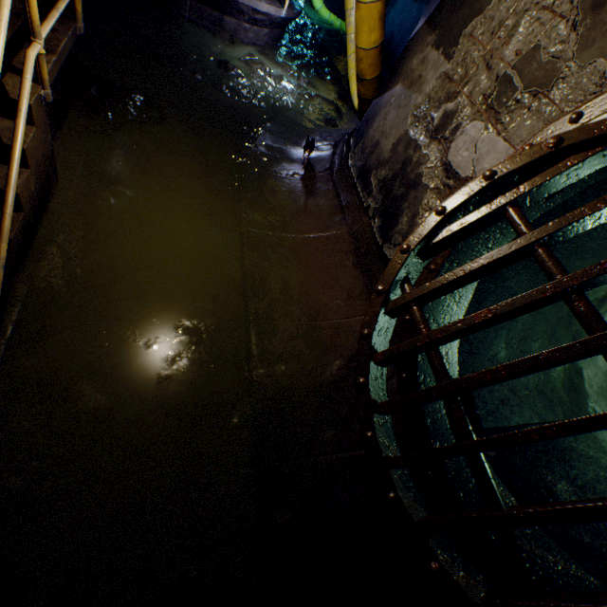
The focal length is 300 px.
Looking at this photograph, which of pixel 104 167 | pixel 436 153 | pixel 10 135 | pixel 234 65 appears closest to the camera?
pixel 10 135

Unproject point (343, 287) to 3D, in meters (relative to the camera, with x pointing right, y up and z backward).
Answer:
(0.46, 0.18, -3.44)

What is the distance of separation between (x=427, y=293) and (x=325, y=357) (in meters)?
1.35

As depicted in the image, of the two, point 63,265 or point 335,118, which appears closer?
point 63,265

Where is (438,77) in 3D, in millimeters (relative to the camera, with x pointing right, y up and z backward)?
(1364, 2283, -3062)

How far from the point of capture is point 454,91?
2.87 metres

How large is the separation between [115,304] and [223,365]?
103 centimetres

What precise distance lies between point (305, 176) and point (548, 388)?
4.08 metres

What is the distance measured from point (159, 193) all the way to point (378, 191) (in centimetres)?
257

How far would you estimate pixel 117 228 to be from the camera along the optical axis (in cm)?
295

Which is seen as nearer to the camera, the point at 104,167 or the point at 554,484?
the point at 554,484

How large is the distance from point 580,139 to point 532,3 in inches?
62.7

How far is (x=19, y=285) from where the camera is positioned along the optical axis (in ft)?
7.18

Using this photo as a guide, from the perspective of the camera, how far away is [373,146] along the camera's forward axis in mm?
3930

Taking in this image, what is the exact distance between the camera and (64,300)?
7.84ft

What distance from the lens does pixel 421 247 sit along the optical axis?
6.64 ft

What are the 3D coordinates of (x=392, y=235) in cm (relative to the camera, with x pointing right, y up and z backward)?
(100, 77, -342)

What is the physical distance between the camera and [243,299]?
10.4 feet

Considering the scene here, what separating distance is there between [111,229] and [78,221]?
27cm

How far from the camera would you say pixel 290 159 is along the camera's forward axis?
4742 mm

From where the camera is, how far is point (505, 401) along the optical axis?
9.84 feet

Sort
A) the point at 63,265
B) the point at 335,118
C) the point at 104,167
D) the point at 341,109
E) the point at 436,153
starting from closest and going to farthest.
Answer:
the point at 63,265
the point at 436,153
the point at 104,167
the point at 335,118
the point at 341,109

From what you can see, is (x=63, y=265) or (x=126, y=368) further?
(x=63, y=265)
